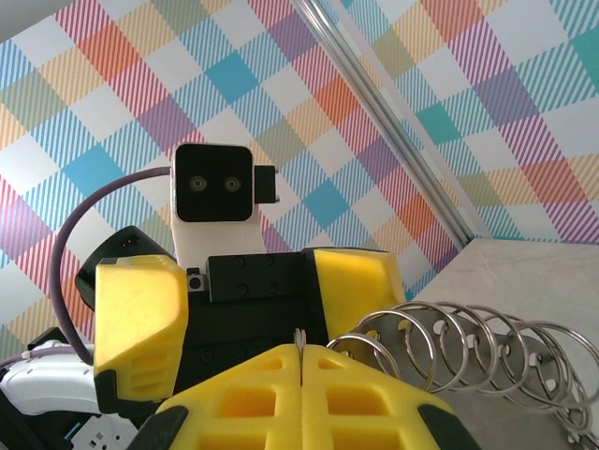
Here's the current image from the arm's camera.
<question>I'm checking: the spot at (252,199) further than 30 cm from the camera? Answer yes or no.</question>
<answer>No.</answer>
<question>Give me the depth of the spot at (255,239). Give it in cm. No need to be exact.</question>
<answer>21 cm.</answer>
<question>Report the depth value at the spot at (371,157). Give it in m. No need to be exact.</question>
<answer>0.90 m.</answer>
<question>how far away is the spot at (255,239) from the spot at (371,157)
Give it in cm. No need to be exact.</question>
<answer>74 cm.</answer>
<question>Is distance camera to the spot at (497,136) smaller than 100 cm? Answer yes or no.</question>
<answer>Yes.</answer>
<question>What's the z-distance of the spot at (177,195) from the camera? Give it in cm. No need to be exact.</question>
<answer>19 cm.</answer>
